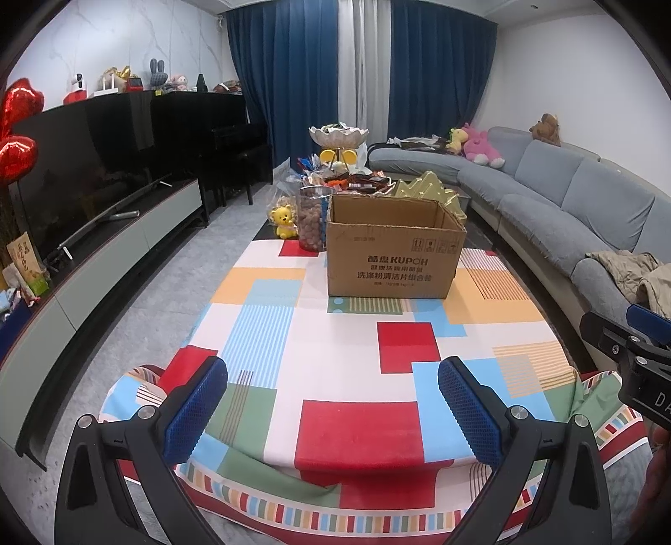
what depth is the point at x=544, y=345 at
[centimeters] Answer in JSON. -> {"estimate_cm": 35.5}
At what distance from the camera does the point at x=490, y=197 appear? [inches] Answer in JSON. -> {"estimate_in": 52.4}
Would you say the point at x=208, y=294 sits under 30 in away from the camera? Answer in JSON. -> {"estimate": false}
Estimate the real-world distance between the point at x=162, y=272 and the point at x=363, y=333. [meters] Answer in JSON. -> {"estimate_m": 1.388}
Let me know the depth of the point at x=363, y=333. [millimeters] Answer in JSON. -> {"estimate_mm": 407}
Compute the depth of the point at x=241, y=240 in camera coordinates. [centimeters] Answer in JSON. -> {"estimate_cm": 156.3}
